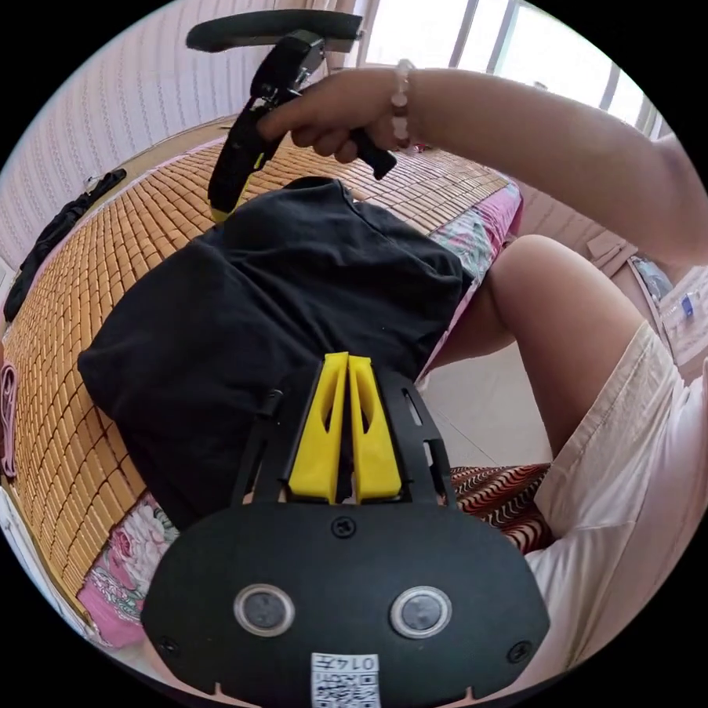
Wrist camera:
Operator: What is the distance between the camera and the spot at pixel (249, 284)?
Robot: 201mm.
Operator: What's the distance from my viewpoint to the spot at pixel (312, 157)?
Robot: 407mm.
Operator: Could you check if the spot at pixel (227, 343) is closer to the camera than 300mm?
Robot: Yes.
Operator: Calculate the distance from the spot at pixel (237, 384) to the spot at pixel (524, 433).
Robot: 1085mm.
